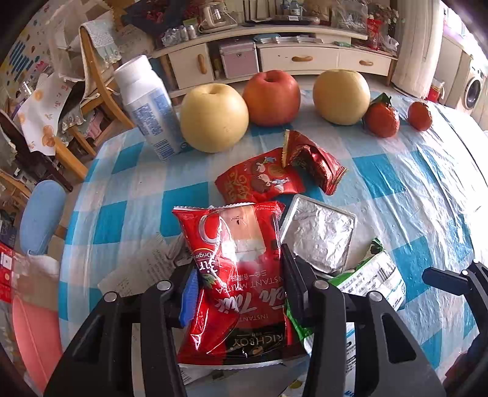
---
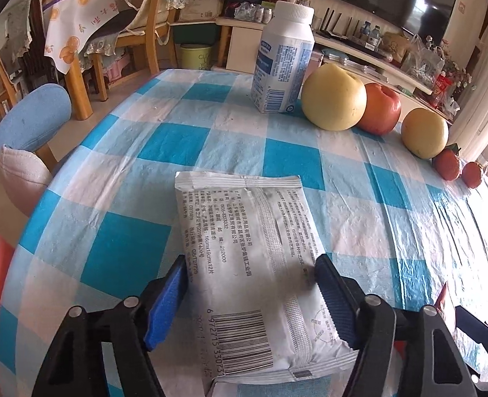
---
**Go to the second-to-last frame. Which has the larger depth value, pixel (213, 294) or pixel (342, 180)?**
pixel (342, 180)

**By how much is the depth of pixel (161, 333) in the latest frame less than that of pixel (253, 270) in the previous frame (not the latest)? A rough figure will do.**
0.03 m

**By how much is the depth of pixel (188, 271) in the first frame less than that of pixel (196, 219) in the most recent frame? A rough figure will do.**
0.04 m

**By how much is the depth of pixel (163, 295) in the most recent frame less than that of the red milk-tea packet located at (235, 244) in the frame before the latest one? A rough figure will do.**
0.03 m

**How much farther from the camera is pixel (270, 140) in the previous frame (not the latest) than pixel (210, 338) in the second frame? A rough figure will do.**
0.13 m

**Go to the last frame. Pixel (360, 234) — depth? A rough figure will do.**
around 0.15 m

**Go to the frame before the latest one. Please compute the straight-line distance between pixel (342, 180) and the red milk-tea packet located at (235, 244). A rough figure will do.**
around 0.14 m

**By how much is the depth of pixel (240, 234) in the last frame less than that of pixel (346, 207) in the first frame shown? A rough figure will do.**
0.04 m

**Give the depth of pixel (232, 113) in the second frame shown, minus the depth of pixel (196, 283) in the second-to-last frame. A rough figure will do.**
0.13 m

